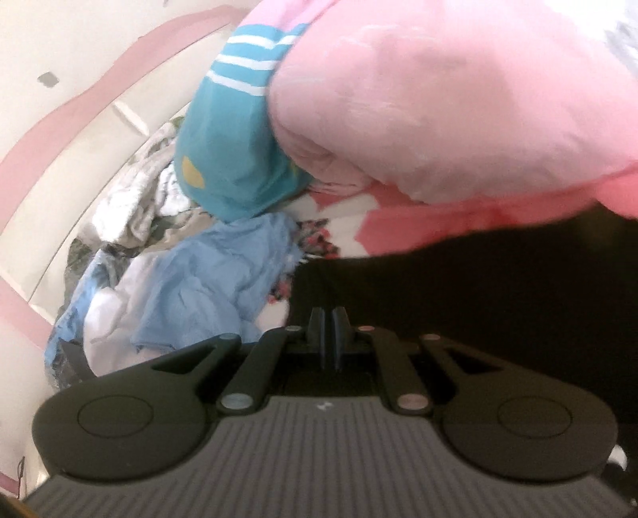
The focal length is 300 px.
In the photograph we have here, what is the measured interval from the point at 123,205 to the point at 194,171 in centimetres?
34.2

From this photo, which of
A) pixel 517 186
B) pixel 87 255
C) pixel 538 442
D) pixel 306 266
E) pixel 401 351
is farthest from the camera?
pixel 87 255

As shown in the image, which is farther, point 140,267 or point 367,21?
point 140,267

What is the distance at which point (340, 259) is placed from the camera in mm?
307

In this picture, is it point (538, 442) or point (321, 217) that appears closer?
point (538, 442)

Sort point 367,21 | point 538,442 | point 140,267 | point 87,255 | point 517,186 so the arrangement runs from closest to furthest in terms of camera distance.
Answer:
point 538,442 < point 367,21 < point 517,186 < point 140,267 < point 87,255

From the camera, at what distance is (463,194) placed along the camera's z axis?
230 millimetres

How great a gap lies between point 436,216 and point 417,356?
0.714 feet

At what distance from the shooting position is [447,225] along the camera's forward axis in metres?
0.261

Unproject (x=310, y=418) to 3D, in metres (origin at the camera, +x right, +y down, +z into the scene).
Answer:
(-0.003, 0.034, 0.053)

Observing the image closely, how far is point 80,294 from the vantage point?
41.8 cm

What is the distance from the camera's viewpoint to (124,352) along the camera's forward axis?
32.0cm

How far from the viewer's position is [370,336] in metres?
0.092

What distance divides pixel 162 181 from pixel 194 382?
72.6cm

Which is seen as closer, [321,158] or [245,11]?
[321,158]

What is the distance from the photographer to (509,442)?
0.040 meters

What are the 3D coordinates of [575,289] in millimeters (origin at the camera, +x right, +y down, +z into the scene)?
(183, 29, 159)

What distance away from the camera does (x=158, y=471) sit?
35mm

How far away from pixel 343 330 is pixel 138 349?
0.356 meters

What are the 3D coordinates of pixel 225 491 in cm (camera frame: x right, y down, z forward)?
(-1.6, 3.9, 3.4)

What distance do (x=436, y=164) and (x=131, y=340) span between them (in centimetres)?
41.4

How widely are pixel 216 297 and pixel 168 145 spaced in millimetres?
638

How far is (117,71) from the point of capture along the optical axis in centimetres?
74.8
